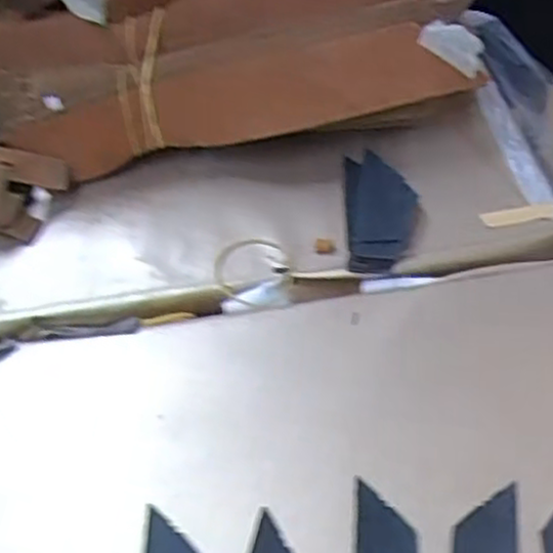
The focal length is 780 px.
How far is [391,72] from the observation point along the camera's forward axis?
0.400m

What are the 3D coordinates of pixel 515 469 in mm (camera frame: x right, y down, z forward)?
(92, 75, 297)

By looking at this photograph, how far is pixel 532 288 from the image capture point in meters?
0.354

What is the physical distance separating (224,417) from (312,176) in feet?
0.482

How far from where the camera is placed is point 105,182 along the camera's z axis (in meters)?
0.419

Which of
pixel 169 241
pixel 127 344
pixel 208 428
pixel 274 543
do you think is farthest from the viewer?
pixel 169 241

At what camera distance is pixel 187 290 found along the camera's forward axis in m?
0.373

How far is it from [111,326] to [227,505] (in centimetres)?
10.9

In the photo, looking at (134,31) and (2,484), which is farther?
(134,31)

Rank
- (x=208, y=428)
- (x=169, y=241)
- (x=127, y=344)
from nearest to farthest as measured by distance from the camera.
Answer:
(x=208, y=428) < (x=127, y=344) < (x=169, y=241)

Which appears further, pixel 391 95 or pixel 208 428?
pixel 391 95

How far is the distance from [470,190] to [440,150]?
0.038 m

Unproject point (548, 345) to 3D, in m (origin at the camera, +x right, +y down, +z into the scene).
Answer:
(0.117, 0.030, 0.333)

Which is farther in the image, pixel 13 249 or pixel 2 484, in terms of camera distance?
pixel 13 249

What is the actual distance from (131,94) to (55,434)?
18.0 cm

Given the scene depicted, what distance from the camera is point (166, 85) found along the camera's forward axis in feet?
1.338

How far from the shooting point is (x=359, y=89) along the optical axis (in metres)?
0.399

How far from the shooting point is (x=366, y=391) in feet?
1.079

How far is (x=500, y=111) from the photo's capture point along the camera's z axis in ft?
1.405

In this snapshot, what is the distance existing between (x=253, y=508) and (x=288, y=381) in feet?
0.202

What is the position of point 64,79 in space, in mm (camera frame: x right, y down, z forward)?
(-107, -100, 397)

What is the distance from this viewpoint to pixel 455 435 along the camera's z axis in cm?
30.9

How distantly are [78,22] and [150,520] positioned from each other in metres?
0.261
